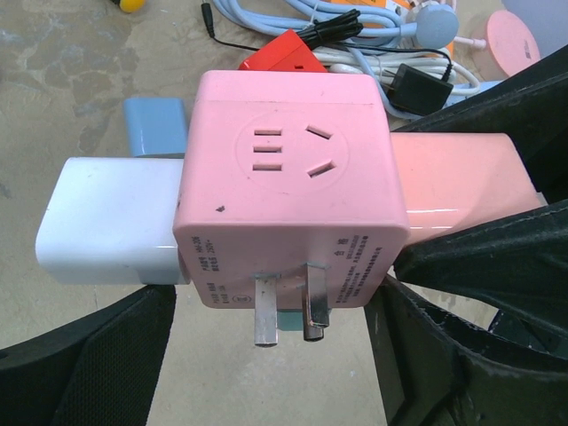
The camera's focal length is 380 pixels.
- Depth of the spot at pixel <80, 267> from the viewer?
- Approximately 105 millimeters
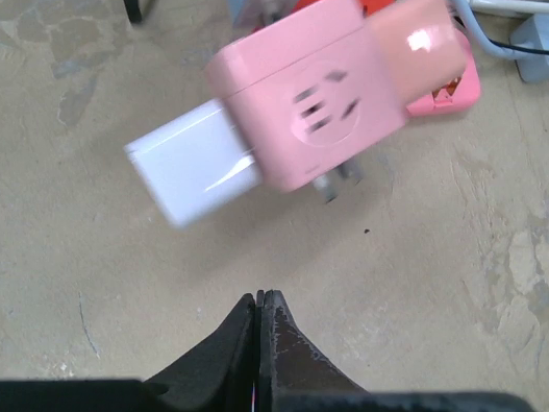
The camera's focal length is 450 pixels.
- Depth of the spot at pixel <182, 155> from the viewer?
- Approximately 166 millimeters
